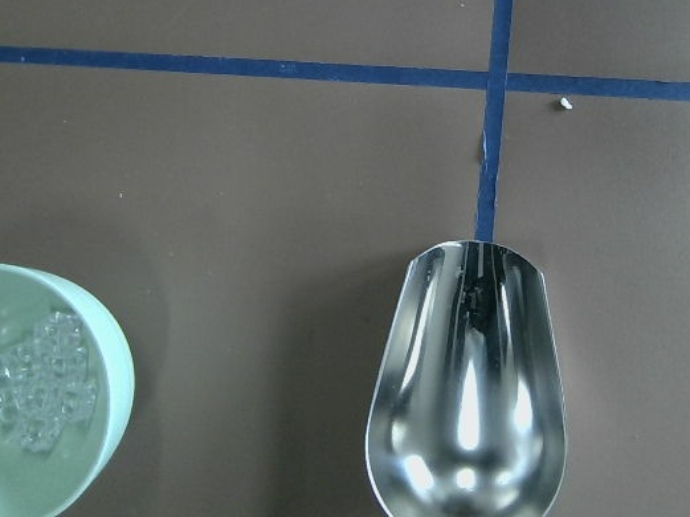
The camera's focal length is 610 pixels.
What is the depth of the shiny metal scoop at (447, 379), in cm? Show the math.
Real span ≈ 9.1 cm
Edge pixels: (378, 379), (559, 379)
Span in the image = 559 - 378 = 181 px
Depth = focal length × real span / span in the image = 610 × 9.1 / 181 = 30.7 cm
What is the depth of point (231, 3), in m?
0.357
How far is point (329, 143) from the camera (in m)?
0.348
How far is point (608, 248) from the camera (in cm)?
32.9
